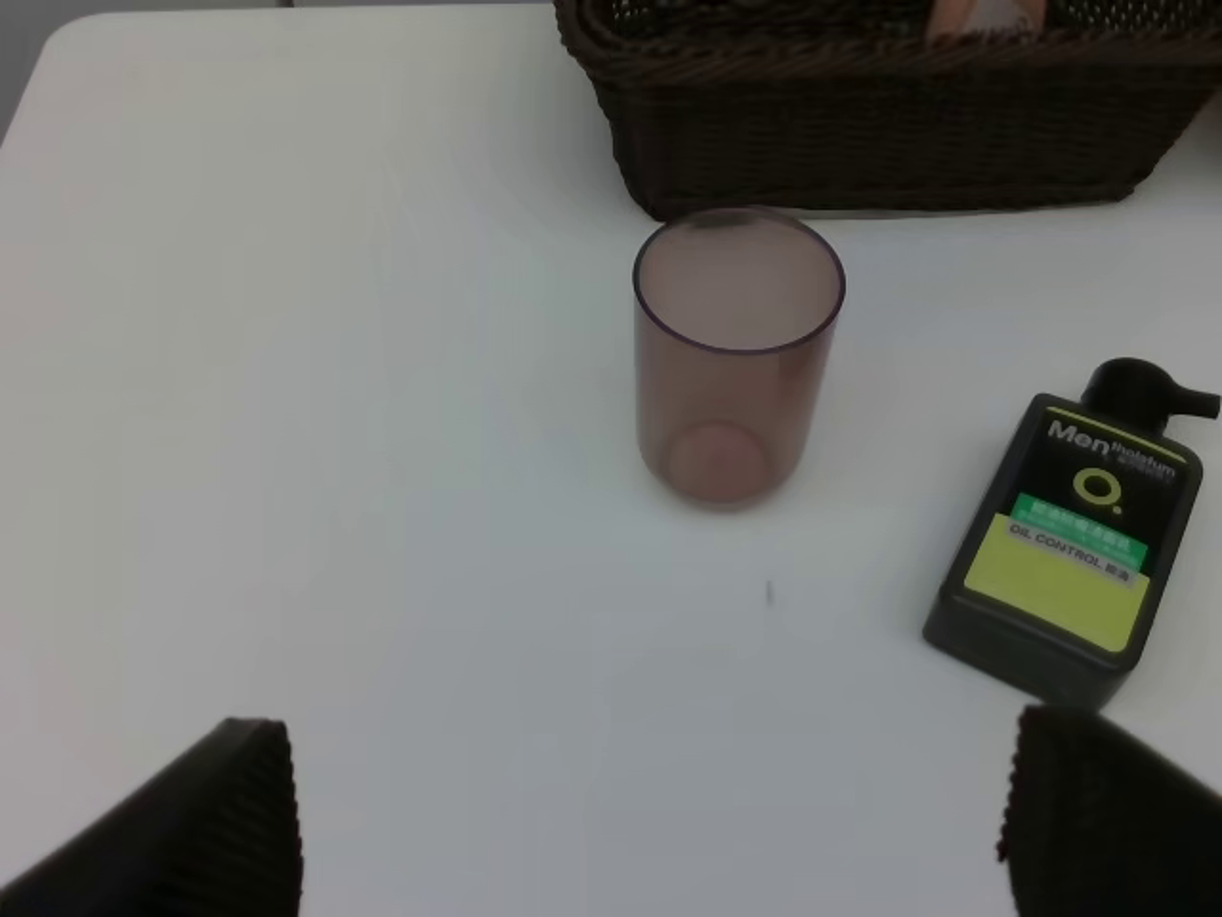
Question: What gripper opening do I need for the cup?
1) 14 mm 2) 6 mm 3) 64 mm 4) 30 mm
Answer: 3)

